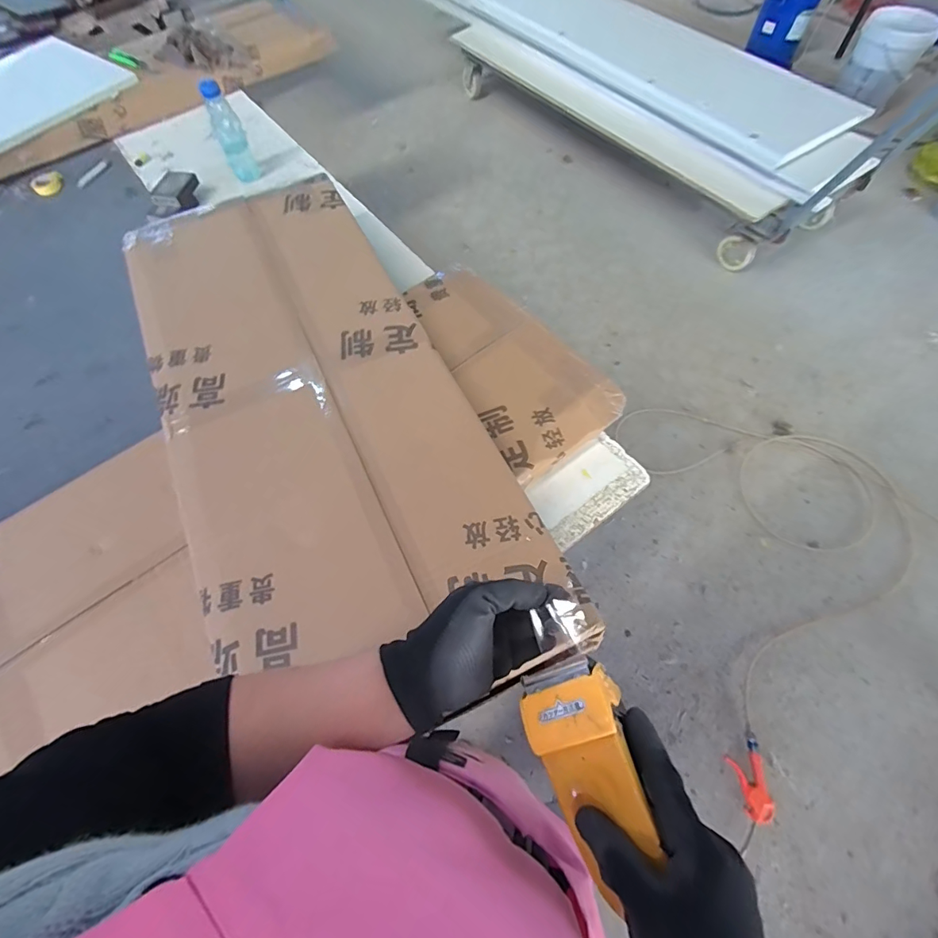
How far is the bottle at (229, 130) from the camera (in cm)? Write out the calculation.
Edge pixels: (203, 77), (251, 182)
Physical size ≈ 27.7 cm
Size in the image = √((251 − 203)² + (182 − 77)²) = 115 px
Focal length ≈ 460 px
Distance from the camera = focal length × physical size / size in the image = 460 × 27.7 / 115 = 110.8 cm
